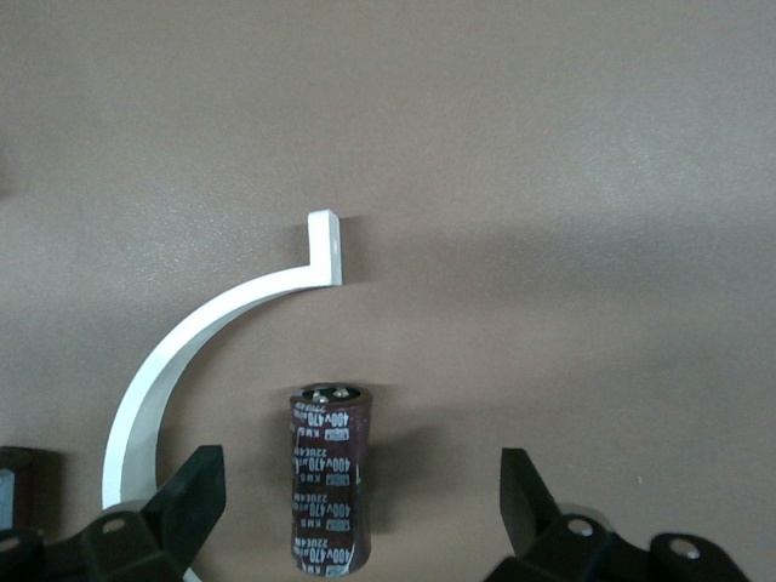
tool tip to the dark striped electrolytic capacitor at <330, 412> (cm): 2.6
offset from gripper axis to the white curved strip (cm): 8.2 to the left, 0.6 up
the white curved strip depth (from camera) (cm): 16.5
